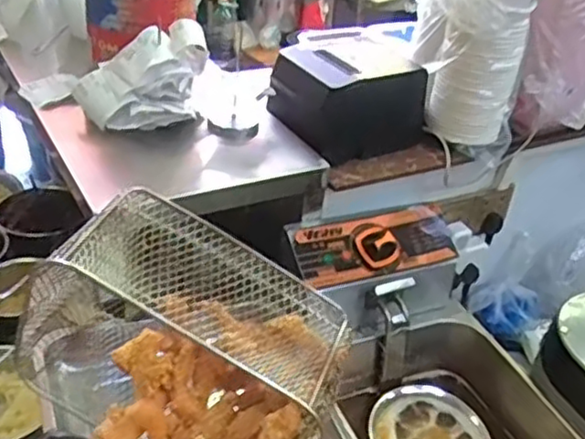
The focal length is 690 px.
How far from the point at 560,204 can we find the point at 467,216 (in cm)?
52.4

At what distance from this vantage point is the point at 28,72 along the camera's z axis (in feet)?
3.490

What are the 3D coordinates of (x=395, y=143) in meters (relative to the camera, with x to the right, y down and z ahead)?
(0.142, -0.105, 0.948)

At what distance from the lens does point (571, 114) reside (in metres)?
0.988

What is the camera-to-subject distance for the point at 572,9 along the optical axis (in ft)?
2.812

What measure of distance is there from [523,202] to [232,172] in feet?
2.868

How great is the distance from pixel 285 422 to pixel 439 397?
1.450 ft

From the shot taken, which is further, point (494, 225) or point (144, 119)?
point (494, 225)

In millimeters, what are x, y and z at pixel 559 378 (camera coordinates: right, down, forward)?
(310, 184, 794)

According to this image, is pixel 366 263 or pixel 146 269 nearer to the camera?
pixel 146 269

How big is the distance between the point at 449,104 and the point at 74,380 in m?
0.572

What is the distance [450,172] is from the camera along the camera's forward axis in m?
0.940

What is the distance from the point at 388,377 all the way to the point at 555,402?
20.2cm

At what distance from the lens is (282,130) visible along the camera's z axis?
91.5 cm

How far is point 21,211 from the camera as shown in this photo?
3.763 ft

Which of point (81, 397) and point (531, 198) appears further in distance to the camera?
point (531, 198)

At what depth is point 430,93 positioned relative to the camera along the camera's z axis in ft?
3.056

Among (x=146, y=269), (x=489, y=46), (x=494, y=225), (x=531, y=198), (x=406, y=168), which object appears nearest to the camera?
(x=146, y=269)

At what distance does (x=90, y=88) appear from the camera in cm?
86.2

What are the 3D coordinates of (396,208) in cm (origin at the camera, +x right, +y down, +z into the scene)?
(13.9, -1.4, 91.8)

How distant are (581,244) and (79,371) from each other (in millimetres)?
859

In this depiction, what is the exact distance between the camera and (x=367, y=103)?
0.878 m

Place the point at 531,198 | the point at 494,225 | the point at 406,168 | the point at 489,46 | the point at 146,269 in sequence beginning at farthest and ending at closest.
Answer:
the point at 531,198, the point at 494,225, the point at 406,168, the point at 489,46, the point at 146,269
